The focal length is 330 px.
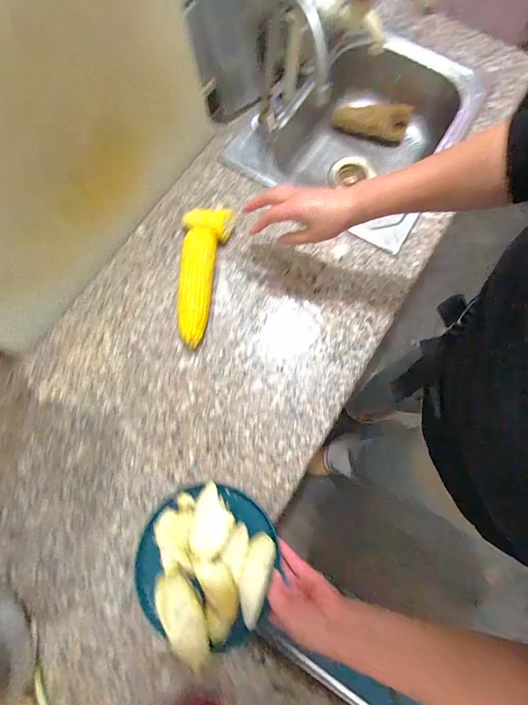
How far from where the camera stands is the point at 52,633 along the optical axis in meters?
0.46

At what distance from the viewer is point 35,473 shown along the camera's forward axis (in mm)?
506

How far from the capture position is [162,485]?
1.688 ft

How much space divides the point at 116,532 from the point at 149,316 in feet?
1.13

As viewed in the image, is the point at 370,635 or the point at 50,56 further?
the point at 50,56

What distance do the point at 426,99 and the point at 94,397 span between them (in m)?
0.94

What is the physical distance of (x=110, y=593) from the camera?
1.565 feet

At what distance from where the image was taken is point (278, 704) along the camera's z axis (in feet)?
1.46

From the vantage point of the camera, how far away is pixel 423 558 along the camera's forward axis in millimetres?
1048

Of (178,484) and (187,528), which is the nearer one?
(187,528)

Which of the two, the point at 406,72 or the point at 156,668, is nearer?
the point at 156,668

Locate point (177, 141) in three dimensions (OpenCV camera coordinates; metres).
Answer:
(-0.160, -0.391, 0.615)

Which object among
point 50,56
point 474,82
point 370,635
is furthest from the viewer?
point 474,82

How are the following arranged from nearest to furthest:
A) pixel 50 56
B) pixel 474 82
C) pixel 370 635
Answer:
pixel 370 635 → pixel 50 56 → pixel 474 82

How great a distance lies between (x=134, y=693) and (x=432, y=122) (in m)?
1.19

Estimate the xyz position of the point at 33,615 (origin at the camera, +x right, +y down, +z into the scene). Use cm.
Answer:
(-31.9, 36.4, 45.9)

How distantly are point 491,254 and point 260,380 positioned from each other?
106.2 centimetres

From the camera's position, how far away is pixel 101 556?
19.19 inches

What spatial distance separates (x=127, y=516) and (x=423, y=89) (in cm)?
103.4

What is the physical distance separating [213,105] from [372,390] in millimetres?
874

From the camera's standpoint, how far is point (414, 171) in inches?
16.22

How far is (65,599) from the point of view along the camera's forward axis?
47.0 cm

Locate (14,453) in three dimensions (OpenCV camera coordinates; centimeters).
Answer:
(-38.6, 15.6, 51.3)
